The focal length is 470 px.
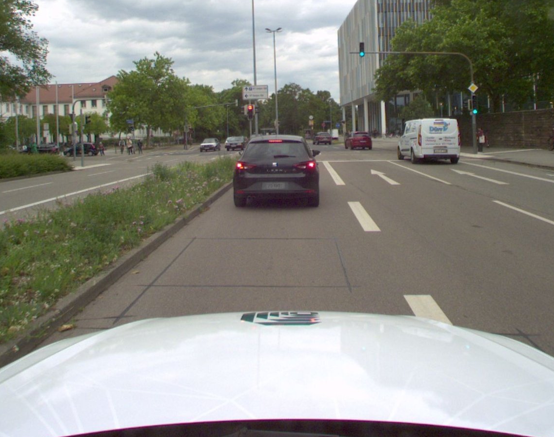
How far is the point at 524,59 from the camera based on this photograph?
1332 inches

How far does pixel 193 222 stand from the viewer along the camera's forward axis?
8127mm

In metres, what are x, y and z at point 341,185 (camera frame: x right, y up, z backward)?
(1.74, 0.91, -12.96)

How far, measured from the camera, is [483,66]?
2883 cm

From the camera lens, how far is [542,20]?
89.2ft

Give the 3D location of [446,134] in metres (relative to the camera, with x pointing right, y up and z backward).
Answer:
(7.02, 3.45, -19.37)

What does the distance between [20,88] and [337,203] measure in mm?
39683

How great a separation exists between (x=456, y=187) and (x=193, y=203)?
7.01 m

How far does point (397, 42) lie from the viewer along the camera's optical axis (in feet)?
101

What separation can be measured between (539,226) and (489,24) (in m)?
25.7

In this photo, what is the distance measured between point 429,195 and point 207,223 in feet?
18.6

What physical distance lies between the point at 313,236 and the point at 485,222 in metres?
3.01

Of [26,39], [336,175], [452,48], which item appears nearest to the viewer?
[336,175]

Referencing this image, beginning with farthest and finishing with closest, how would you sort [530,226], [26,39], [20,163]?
[26,39]
[20,163]
[530,226]

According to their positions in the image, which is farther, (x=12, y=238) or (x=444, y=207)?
(x=444, y=207)

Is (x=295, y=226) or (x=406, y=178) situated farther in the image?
(x=406, y=178)

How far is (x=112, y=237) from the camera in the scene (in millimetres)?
5898

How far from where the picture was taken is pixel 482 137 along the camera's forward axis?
27371 millimetres

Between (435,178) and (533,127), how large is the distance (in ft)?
56.1

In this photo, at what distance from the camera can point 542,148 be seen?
26.7m

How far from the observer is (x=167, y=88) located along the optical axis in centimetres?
5867

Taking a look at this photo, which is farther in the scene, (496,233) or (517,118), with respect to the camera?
(517,118)

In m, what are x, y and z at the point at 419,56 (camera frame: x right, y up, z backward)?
(9.64, 10.77, -30.62)
